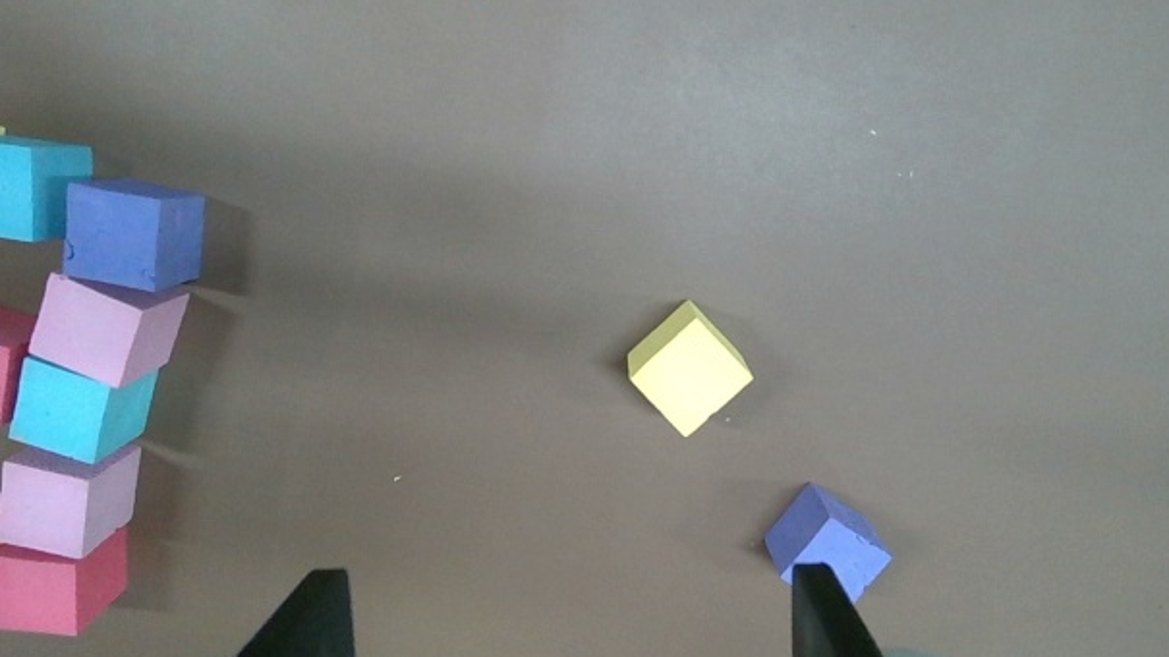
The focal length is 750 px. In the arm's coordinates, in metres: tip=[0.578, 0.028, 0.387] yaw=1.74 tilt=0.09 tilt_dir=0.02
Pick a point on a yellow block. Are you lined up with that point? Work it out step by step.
Yellow block: pixel (688, 368)
Spot straight below the gripper: (609, 275)
Offset right in the image: about 0.053 m
Offset up in the image: about -0.053 m
Image right, in the arm's axes = (cos(yaw), sin(yaw)) = (cos(1.74), sin(1.74)) = (-0.168, 0.986)
Image up, in the arm's axes = (-sin(yaw), cos(yaw)) = (-0.986, -0.168)
Move = offset right * image right + offset up * image up = 0.053 * (-0.168, 0.986) + (-0.053) * (-0.986, -0.168) = (0.043, 0.061) m
New position = tip + move = (0.578, 0.028) + (0.043, 0.061) = (0.621, 0.089) m
Distance to move = sqrt(0.043^2 + 0.061^2) = 0.075 m
Lined up (within 0.02 m)? 0.075 >= 0.02, so no
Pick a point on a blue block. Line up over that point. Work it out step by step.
Blue block: pixel (136, 230)
Spot straight below the gripper: (609, 275)
Offset right in the image: about -0.304 m
Offset up in the image: about 0.045 m
Image right, in the arm's axes = (cos(yaw), sin(yaw)) = (cos(1.74), sin(1.74)) = (-0.168, 0.986)
Image up, in the arm's axes = (-sin(yaw), cos(yaw)) = (-0.986, -0.168)
Move = offset right * image right + offset up * image up = -0.304 * (-0.168, 0.986) + 0.045 * (-0.986, -0.168) = (0.007, -0.307) m
New position = tip + move = (0.578, 0.028) + (0.007, -0.307) = (0.585, -0.279) m
Distance to move = sqrt(0.007^2 + (-0.307)^2) = 0.307 m
Lined up before the move (within 0.02 m)? 0.307 >= 0.02, so no
